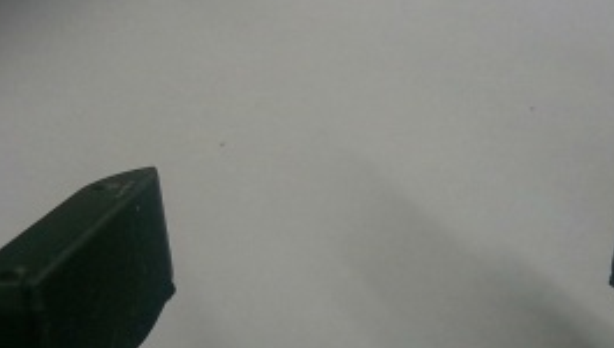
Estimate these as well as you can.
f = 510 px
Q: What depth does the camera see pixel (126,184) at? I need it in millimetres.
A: 91mm
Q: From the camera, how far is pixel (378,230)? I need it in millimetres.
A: 150mm
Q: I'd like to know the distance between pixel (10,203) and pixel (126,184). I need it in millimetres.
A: 161mm
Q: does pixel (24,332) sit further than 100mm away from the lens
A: no
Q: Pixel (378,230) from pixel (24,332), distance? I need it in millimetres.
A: 103mm
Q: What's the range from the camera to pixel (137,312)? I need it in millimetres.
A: 86mm
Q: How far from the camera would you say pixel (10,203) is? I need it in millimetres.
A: 223mm
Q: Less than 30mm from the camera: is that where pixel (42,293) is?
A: no
